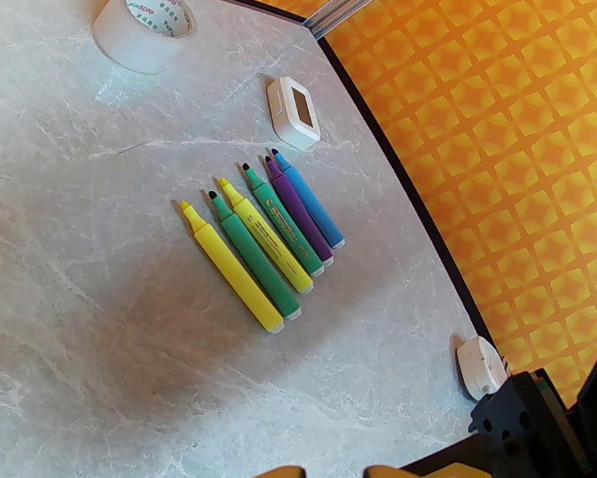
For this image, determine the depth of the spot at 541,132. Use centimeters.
It's about 64.6 centimeters away.
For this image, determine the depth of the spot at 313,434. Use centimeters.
It's about 32.9 centimeters away.
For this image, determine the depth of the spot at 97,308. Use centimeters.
It's about 24.7 centimeters away.
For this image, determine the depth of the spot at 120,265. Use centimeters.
It's about 27.2 centimeters away.
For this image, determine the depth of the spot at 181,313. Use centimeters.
It's about 29.3 centimeters away.
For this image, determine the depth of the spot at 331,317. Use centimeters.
It's about 41.5 centimeters away.
